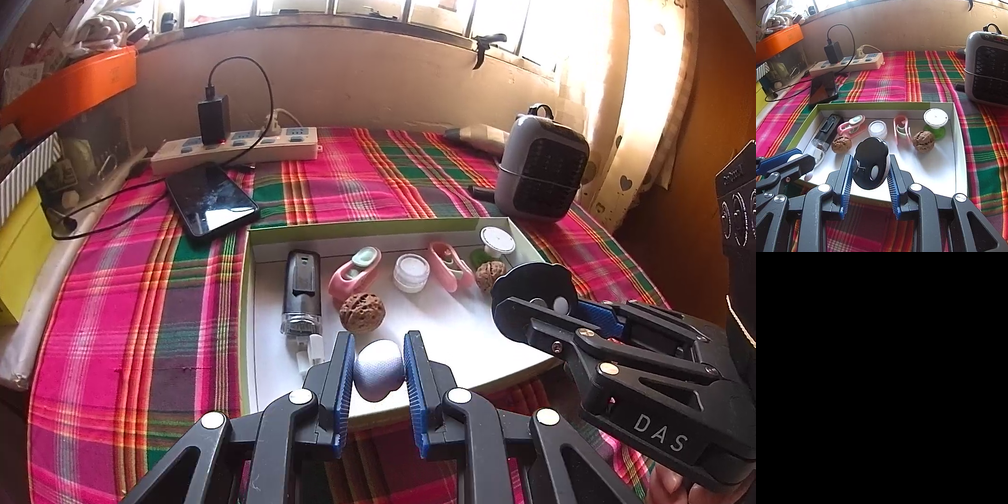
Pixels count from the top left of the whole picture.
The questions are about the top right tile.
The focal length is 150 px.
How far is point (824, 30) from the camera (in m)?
0.51
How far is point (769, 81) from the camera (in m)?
0.54
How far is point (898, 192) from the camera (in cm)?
7.4
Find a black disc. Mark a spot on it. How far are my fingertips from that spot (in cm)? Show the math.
Where the fingertips would meet: pixel (869, 162), depth ≈ 12.9 cm
Black disc: pixel (871, 167), depth ≈ 10.1 cm
Ahead = object depth − fingertip depth = 10.1 − 12.9 = -2.8 cm
Right of the fingertips ≈ 0.1 cm
Down from the fingertips ≈ -0.4 cm
Straight-line distance = √(ahead² + right² + down²) = √((-2.8)² + 0.1² + (-0.4)²) = 2.8 cm
